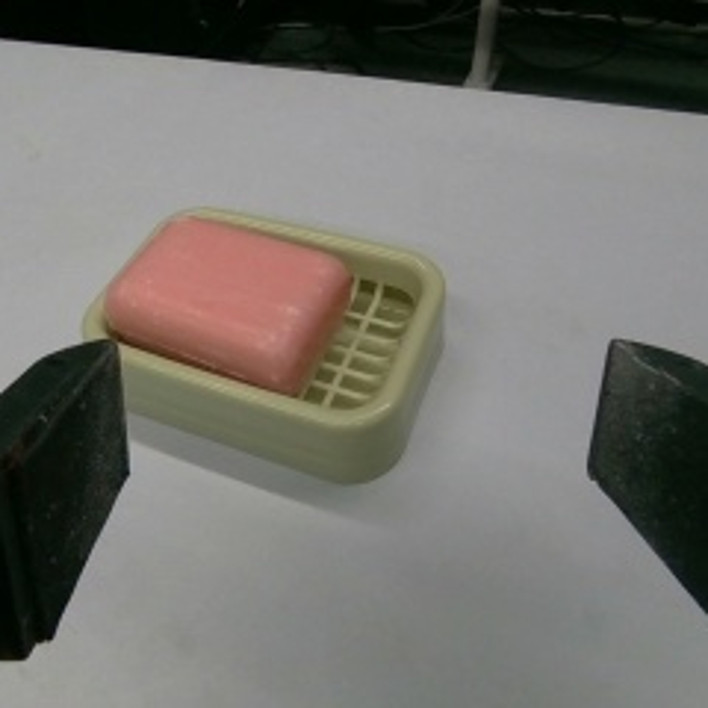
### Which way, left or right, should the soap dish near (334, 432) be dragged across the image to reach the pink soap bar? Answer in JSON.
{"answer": "left"}

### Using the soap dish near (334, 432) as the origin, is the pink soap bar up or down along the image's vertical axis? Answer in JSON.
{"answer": "up"}

